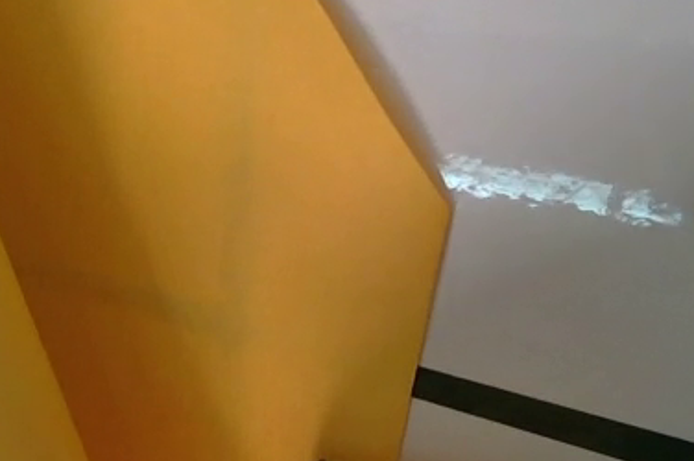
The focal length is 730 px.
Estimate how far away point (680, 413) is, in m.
0.074
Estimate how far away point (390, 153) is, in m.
0.087
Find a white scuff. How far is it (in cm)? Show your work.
Location: (471, 176)
Edge pixels: (441, 171), (681, 214)
Apparent span = √((681 - 441)² + (214 - 171)²) = 244 px
Real span ≈ 2.5 cm
Depth = focal length · real span / apparent span = 730 · 2.5 / 244 = 7.5 cm
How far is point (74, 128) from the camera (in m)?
0.113
